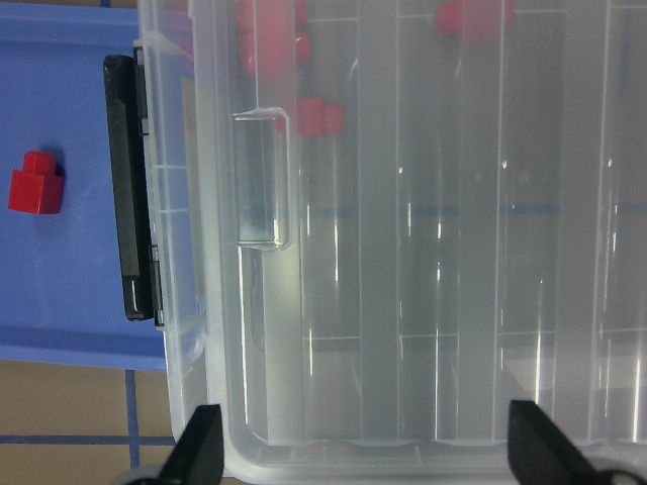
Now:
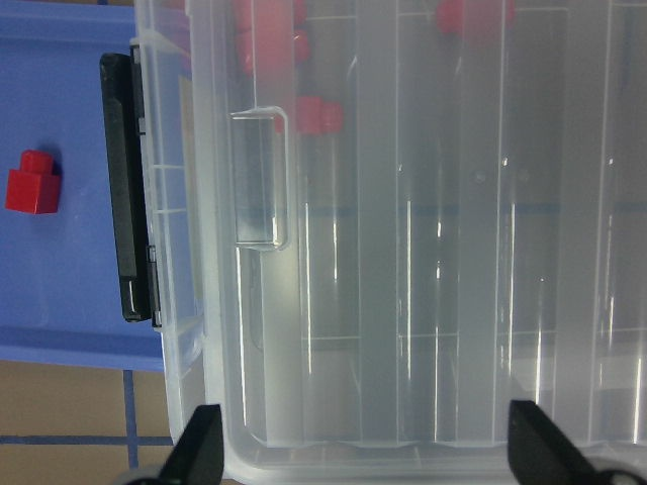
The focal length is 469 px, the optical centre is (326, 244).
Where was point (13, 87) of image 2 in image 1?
[17, 88]
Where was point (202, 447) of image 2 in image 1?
on the gripper
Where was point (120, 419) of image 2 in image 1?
[122, 419]
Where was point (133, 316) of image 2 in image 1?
[136, 316]
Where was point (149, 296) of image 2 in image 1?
[151, 295]
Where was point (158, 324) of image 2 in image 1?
[160, 323]
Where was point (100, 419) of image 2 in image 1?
[102, 419]
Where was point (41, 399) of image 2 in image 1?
[43, 399]
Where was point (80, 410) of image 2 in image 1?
[82, 410]
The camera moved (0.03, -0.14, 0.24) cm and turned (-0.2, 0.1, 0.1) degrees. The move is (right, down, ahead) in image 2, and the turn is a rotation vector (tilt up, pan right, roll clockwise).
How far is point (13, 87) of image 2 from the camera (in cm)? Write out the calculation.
Same point in image 1: (17, 88)
Lens distortion: small
Corrected for the turn = (17, 88) rotated by (0.2, -0.1, -0.1) degrees = (15, 87)
Shift in x = 15 - 13 = 2 px, too small to triangulate
Depth ≈ 45.0 cm
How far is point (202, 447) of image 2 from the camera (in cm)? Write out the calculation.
Same point in image 1: it moves with the camera, so can't triangulate
Depth ≈ 12.5 cm
